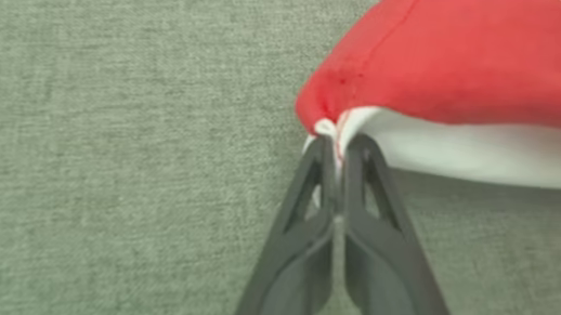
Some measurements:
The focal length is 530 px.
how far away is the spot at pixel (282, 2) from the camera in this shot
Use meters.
0.159 meters
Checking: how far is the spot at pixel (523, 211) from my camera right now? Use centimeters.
13.0 centimeters
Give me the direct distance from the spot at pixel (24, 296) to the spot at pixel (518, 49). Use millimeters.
118 millimeters
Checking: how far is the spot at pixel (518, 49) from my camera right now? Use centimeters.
10.8 centimeters
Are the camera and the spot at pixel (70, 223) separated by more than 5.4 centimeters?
yes
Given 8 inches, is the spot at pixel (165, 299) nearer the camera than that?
yes
